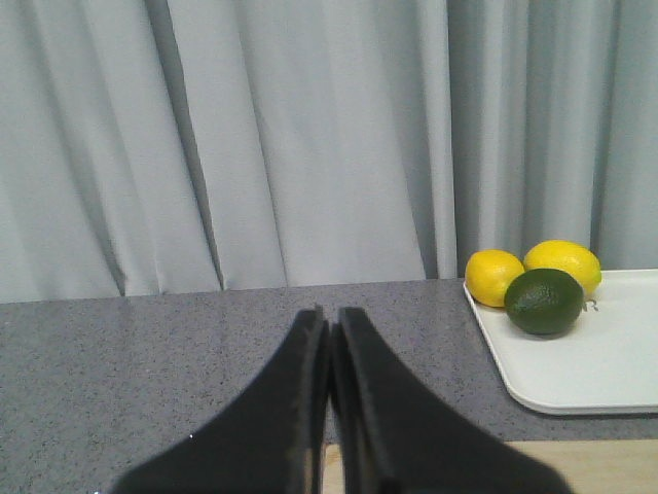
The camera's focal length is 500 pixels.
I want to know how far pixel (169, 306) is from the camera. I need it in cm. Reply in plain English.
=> Maybe 66.9 centimeters.
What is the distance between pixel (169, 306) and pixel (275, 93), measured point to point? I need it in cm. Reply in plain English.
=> Somewhere around 31.0 centimeters.
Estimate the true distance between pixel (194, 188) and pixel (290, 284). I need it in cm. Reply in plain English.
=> It comes to 18.3 centimeters.
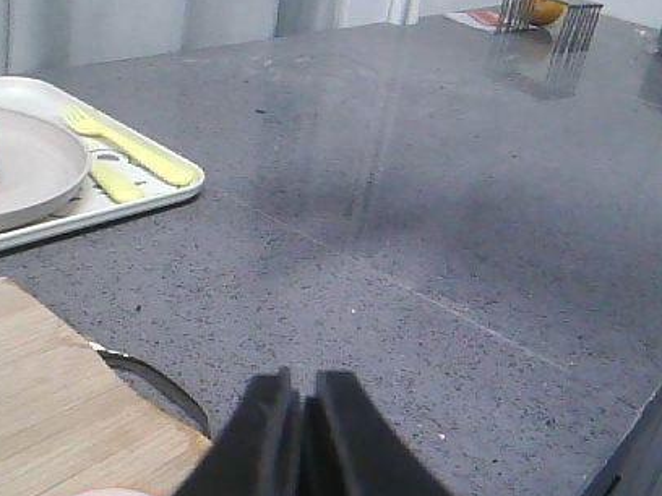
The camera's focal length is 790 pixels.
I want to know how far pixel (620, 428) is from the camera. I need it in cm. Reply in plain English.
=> Maybe 43.4 centimeters.
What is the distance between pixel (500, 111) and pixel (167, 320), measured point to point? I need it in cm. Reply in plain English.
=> Somewhere around 59.2 centimeters.
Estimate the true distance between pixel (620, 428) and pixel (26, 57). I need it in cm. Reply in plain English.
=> It comes to 64.8 centimeters.
